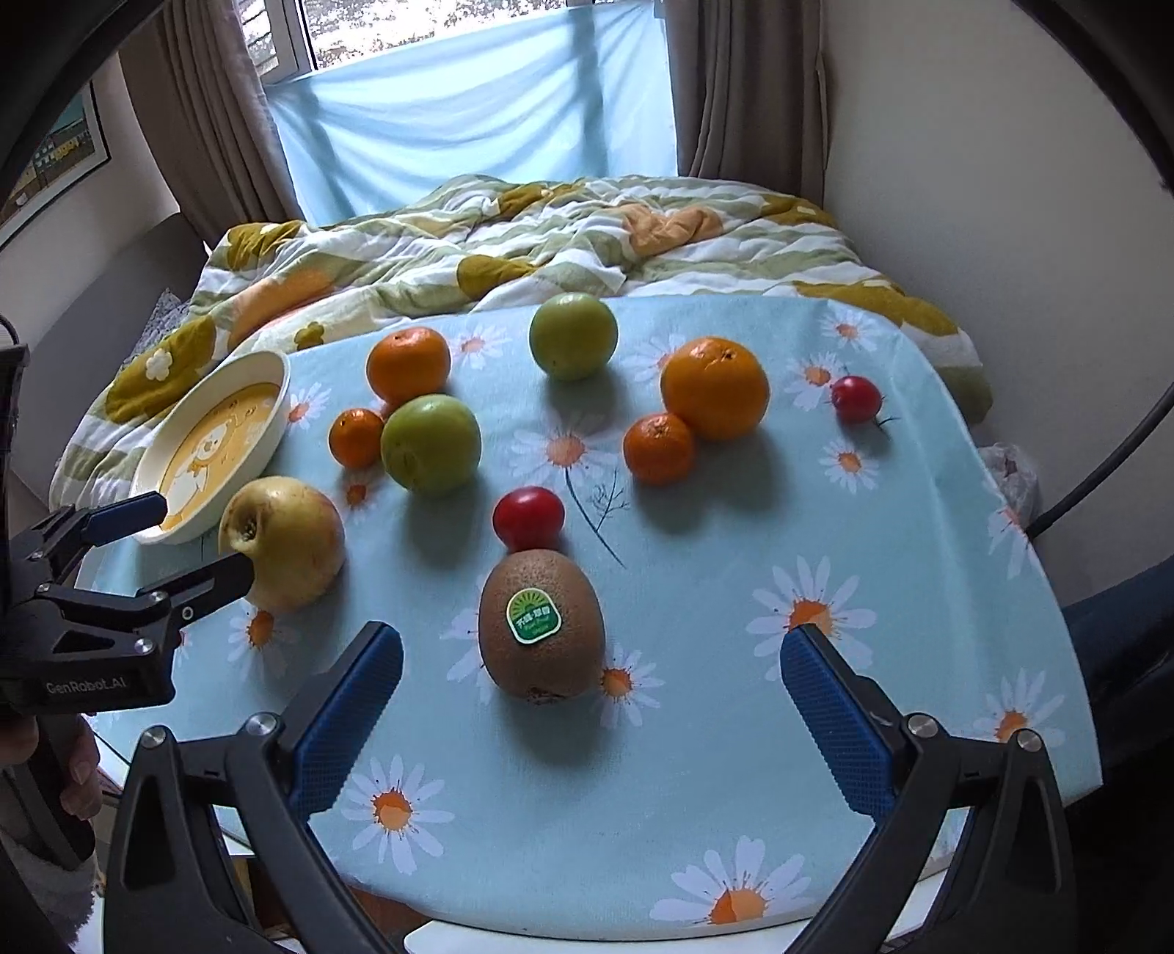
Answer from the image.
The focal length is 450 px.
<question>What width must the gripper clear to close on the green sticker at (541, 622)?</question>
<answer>roughly 19 mm</answer>
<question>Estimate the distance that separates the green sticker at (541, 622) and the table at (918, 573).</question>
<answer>roughly 186 mm</answer>
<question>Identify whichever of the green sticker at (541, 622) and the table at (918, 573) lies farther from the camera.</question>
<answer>the table</answer>
